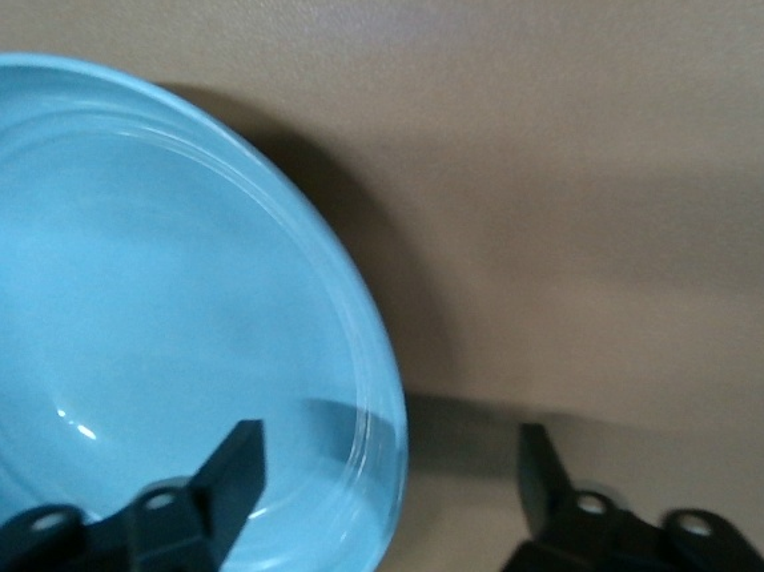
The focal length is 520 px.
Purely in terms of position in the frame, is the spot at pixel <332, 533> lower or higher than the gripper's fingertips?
Lower.
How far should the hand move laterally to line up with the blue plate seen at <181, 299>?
6.4 cm to the left.
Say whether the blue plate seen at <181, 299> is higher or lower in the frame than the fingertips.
Higher.
